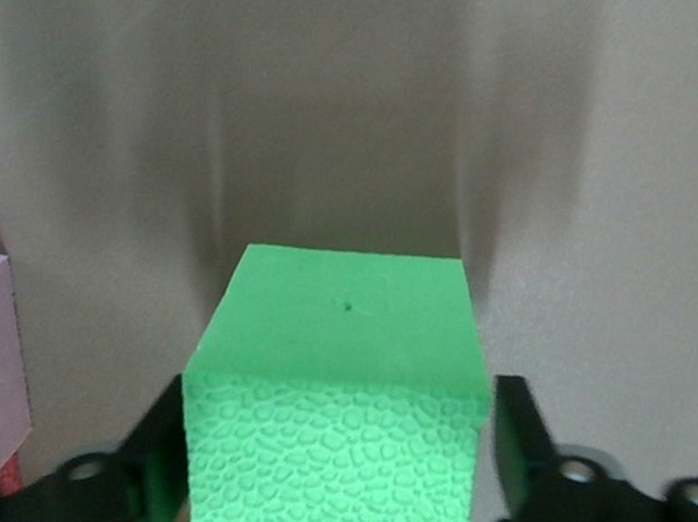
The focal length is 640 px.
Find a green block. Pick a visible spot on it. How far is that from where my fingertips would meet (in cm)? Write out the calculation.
Where the fingertips would meet: at (349, 424), depth ≈ 16.4 cm
Green block: at (339, 386), depth ≈ 12.7 cm
Ahead = object depth - fingertip depth = 12.7 - 16.4 = -3.7 cm
Right of the fingertips ≈ 0.0 cm
Down from the fingertips ≈ -2.2 cm
Straight-line distance = √(ahead² + right² + down²) = √((-3.7)² + 0.0² + (-2.2)²) = 4.3 cm
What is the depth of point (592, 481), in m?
0.109
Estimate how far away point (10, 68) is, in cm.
16.2
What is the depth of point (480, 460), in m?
0.198
